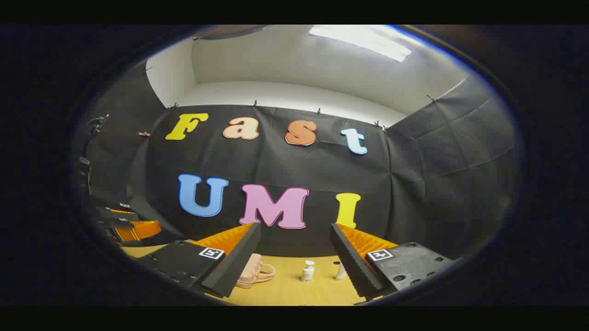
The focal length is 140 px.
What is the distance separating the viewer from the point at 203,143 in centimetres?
71.2

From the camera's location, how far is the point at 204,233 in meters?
0.652

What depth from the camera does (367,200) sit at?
0.836 m

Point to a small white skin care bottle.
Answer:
(308,271)

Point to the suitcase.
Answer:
(250, 274)

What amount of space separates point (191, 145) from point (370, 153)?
4.151ft

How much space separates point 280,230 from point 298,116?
33.71 inches

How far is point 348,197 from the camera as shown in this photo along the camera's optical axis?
2.682 feet

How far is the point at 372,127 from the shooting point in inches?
39.43

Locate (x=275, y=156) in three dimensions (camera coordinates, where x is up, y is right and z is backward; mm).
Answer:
(132, -110, -801)

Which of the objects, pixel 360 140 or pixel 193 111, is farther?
pixel 360 140

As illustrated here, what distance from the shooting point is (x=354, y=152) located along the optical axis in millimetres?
901

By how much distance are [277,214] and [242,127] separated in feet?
2.116

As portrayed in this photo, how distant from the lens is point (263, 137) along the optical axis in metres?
0.812

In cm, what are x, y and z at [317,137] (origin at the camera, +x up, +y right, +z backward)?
(29.5, 15.1, -88.3)

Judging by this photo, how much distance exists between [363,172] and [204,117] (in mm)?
1179

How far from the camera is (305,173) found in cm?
81.3
